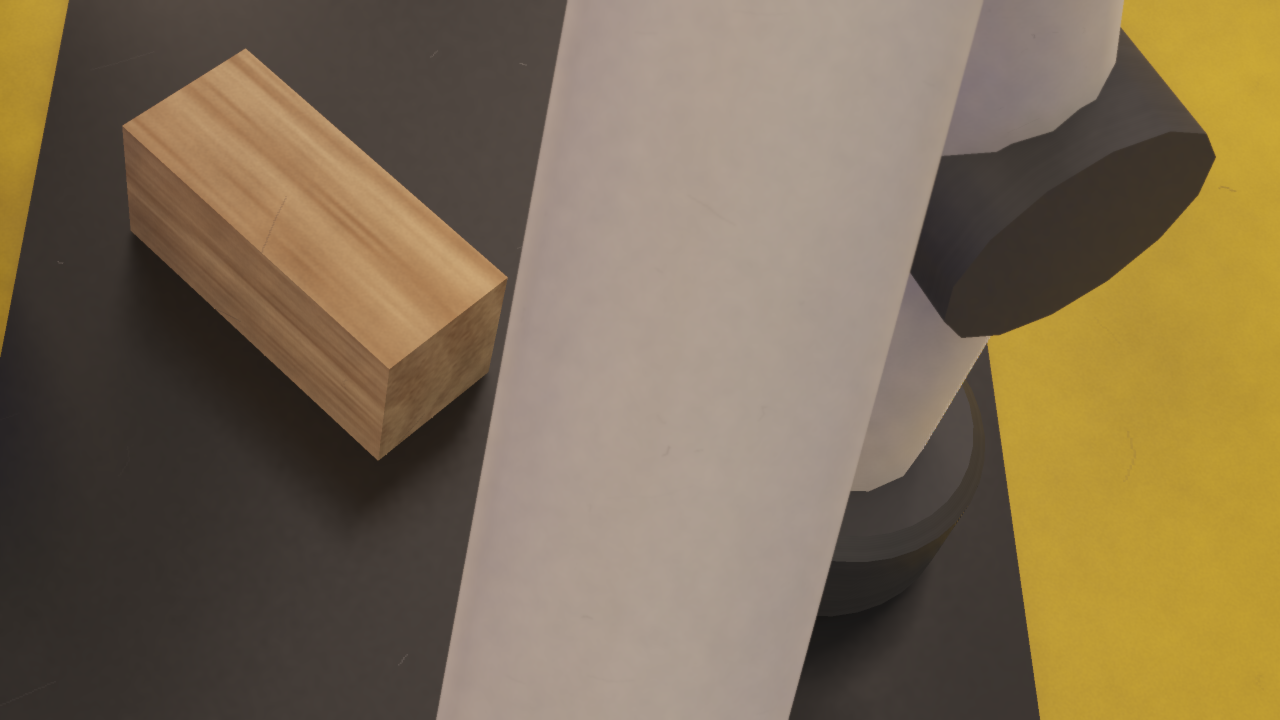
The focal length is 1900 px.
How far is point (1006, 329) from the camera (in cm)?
33.9
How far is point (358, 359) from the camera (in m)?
0.404
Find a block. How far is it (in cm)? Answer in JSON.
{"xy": [312, 251], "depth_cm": 40.9}
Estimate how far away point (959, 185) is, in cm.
30.5
